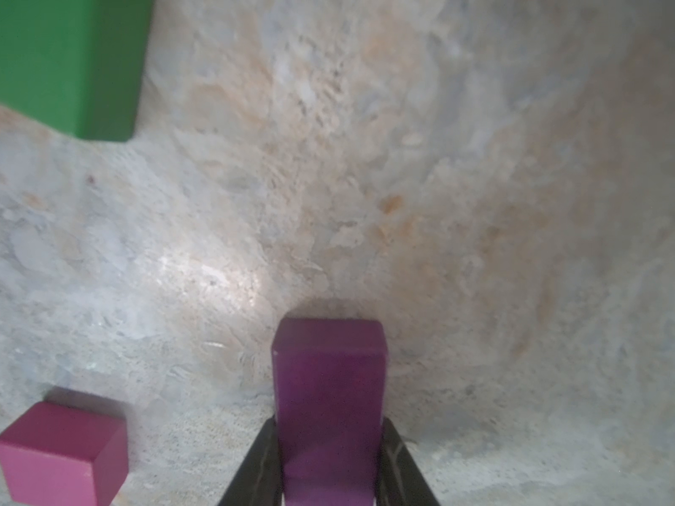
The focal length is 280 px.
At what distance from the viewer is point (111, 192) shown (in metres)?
0.073

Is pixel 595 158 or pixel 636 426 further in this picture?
pixel 636 426

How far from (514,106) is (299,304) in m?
0.069

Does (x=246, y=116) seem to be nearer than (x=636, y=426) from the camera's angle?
Yes

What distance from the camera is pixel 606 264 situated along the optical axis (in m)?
0.077

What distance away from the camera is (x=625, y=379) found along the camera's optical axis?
0.088m

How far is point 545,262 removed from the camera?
0.077m

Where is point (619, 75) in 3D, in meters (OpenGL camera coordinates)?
(0.060, 0.035, -0.064)

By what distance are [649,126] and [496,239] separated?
3.7cm

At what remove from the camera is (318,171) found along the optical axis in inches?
2.79

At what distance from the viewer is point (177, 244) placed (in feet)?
0.254

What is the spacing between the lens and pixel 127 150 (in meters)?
0.069

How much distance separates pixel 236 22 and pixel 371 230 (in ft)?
0.172

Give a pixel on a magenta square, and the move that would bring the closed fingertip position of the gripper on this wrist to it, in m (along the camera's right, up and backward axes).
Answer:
(64, 451), offset (-0.082, -0.003, 0.010)

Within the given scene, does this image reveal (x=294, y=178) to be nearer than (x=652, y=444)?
Yes

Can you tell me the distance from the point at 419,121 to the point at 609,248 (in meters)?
0.059

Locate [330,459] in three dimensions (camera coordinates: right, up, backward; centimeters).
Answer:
(-0.2, -5.4, -7.8)

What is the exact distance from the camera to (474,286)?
80mm

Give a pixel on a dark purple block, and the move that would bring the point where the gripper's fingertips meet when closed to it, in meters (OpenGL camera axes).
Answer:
[330, 385], offset (0.001, 0.023, 0.022)
